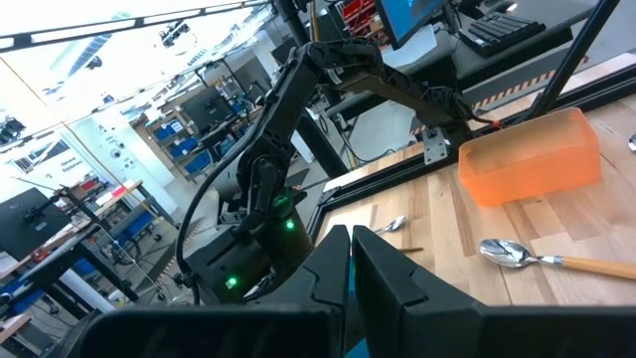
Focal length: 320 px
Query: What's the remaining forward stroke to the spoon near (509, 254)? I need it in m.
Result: 0.261 m
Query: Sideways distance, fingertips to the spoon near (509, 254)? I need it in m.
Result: 0.233 m right
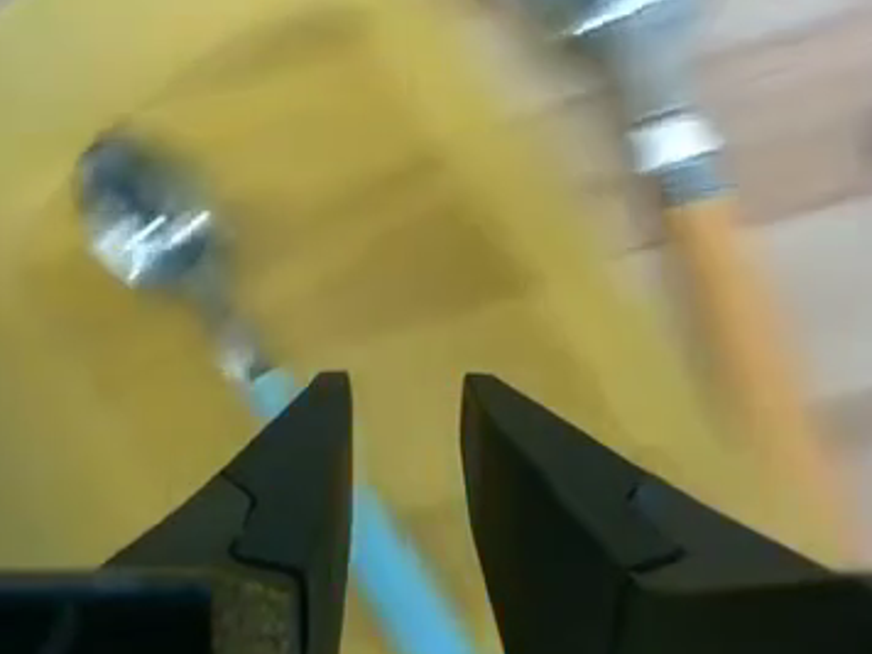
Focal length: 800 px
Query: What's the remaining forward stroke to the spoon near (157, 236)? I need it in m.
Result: 0.087 m
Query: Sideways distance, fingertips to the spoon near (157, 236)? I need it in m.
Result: 0.054 m left
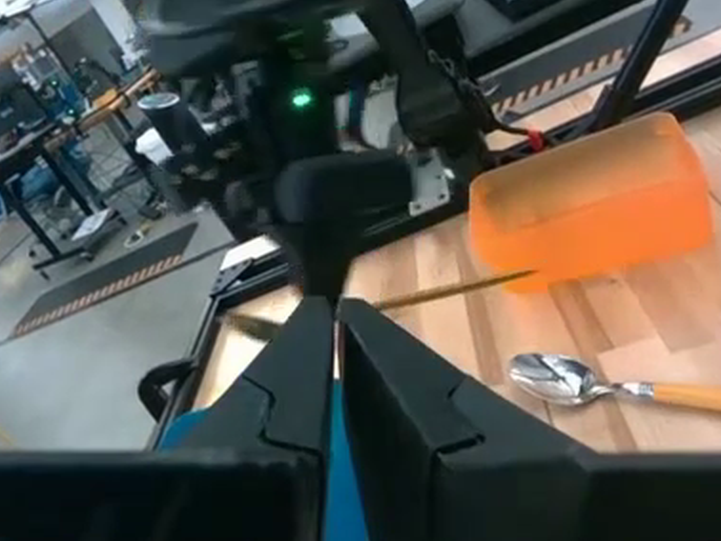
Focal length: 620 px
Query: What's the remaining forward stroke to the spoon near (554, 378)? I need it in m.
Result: 0.274 m
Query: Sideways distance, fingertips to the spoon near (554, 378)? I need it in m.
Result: 0.184 m right
